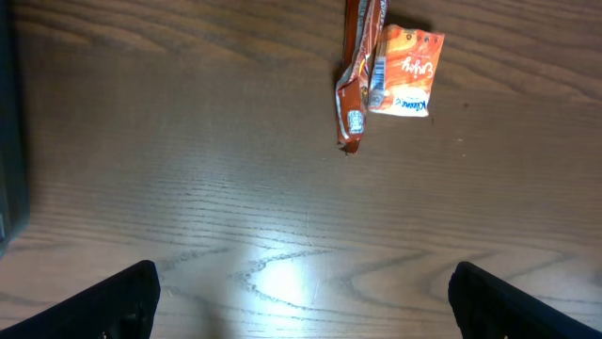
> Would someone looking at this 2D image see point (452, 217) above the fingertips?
Yes.
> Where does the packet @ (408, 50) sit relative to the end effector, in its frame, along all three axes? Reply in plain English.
Roughly 8.9 centimetres to the right, 5.0 centimetres up and 20.4 centimetres forward.
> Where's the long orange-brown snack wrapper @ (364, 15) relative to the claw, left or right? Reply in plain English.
Hmm, right.
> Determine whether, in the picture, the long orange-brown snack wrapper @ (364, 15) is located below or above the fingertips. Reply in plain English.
In the picture, the long orange-brown snack wrapper @ (364, 15) is above the fingertips.
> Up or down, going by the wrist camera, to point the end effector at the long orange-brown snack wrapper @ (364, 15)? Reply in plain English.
Up, in the image.
